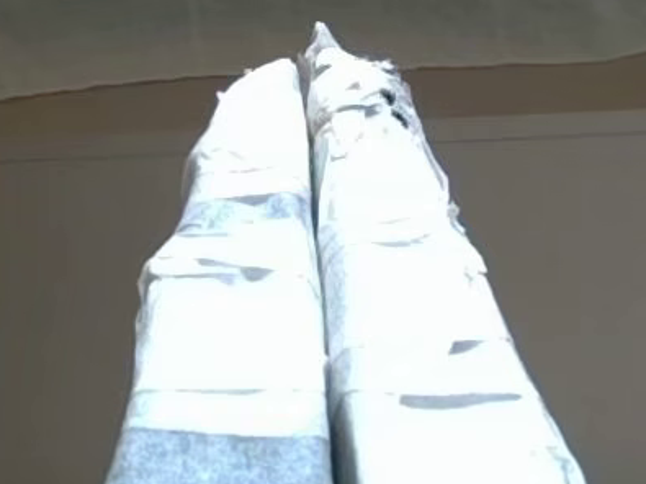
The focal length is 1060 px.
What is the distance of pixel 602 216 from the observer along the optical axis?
0.548m

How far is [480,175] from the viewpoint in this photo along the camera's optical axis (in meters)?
0.519

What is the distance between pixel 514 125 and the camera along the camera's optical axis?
0.499 metres

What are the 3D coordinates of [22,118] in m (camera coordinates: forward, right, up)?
(0.478, -0.142, 0.057)

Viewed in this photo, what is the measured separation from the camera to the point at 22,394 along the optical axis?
1.958 ft

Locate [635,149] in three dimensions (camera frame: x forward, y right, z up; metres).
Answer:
(0.519, 0.147, 0.045)

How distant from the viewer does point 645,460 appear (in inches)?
28.38

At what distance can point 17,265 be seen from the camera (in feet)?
1.713

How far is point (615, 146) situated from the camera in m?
0.516

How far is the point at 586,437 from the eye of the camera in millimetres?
695

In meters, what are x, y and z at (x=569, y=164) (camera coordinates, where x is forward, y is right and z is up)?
(0.521, 0.117, 0.038)

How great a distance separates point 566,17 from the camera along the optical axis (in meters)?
0.520
